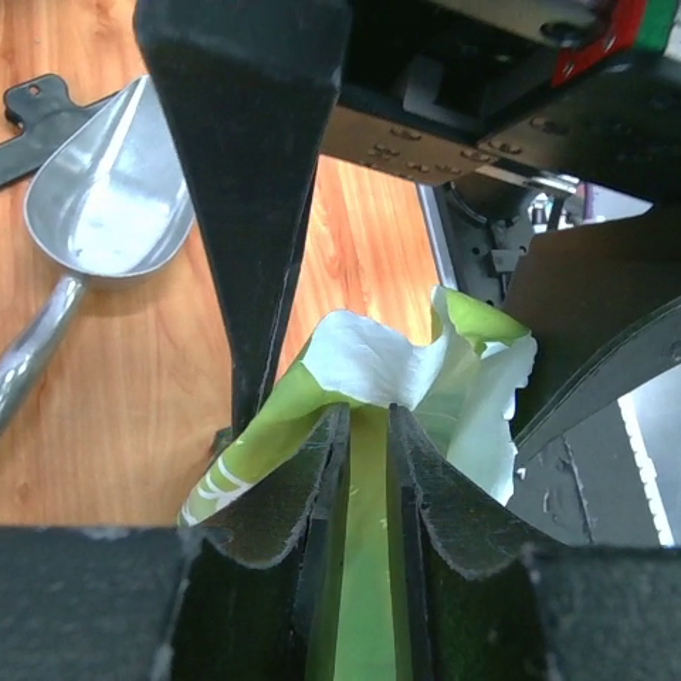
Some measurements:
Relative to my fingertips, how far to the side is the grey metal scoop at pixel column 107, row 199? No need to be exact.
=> Left 0.15m
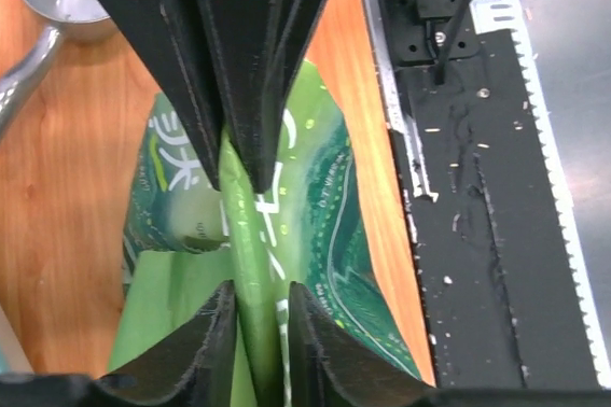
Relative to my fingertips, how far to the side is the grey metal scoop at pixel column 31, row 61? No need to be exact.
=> Left 0.15m
